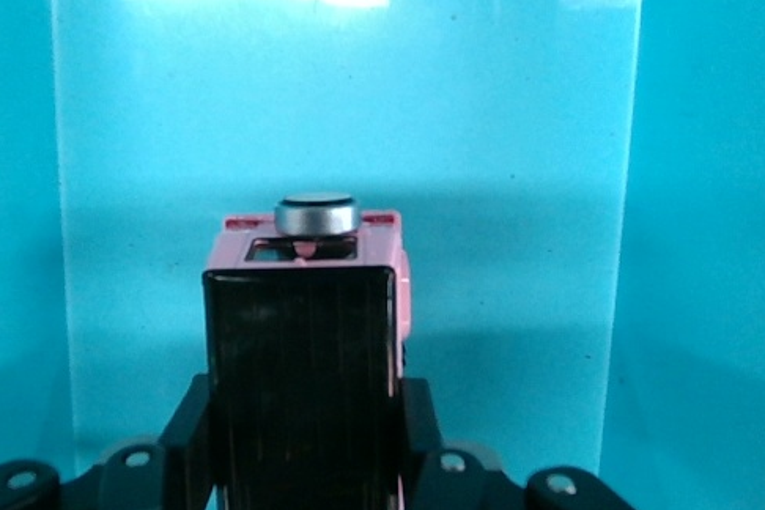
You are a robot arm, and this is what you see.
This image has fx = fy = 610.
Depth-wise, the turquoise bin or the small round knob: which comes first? small round knob
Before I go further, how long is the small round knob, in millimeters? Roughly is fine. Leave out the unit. 21
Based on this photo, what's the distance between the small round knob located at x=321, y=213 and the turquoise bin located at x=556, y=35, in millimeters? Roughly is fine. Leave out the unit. 135
